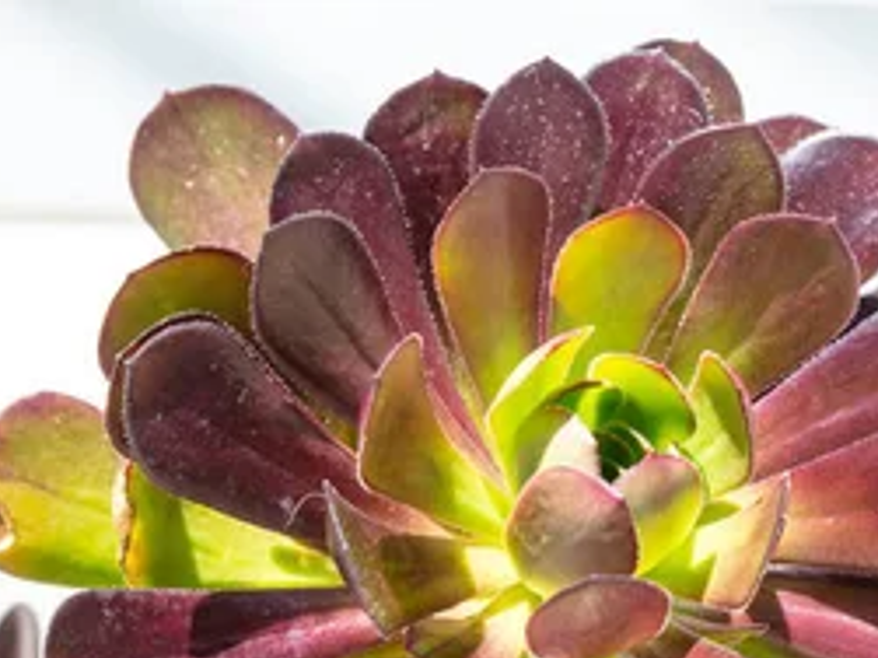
Q1. need distance the purple leaf near [190, 652] to the green leaf near [208, 547]
Use inches. No need to be exact.
A1. roughly 1 inch

